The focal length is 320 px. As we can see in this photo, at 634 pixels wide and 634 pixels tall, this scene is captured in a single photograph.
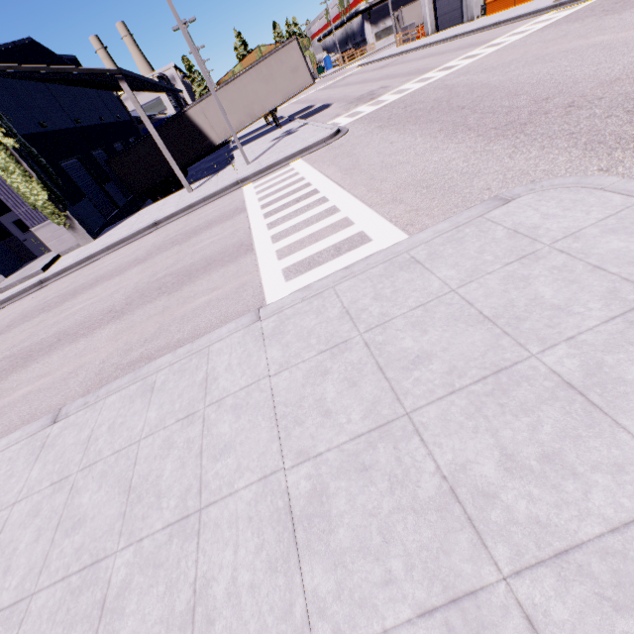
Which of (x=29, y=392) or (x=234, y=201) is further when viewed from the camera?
(x=234, y=201)

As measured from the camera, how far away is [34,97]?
17.8 metres

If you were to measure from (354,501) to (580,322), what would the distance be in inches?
102

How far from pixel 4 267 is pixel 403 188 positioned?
2116 cm

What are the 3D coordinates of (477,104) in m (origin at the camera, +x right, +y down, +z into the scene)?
(5.18, -6.83, 10.20)

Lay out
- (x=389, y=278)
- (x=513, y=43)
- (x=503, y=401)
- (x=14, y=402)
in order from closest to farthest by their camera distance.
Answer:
(x=503, y=401) < (x=389, y=278) < (x=14, y=402) < (x=513, y=43)

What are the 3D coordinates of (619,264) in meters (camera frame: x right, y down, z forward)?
(3.10, -0.54, 3.25)

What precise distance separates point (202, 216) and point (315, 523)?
12.7m

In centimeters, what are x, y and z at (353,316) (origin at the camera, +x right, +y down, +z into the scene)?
(48, -1, 421)

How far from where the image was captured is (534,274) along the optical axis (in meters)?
3.57

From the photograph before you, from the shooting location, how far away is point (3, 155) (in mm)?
13883

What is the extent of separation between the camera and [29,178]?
14.6 metres

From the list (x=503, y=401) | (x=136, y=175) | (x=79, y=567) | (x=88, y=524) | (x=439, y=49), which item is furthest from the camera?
(x=439, y=49)

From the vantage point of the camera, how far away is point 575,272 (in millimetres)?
3379

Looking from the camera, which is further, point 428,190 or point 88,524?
point 428,190

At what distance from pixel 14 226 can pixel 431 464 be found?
78.5 ft

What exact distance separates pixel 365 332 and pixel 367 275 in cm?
122

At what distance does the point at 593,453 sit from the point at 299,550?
2.21 metres

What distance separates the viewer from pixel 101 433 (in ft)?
14.3

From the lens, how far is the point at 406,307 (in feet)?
13.0

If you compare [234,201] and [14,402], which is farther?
[234,201]

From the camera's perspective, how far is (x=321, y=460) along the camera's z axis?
113 inches

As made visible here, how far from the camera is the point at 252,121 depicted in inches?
885
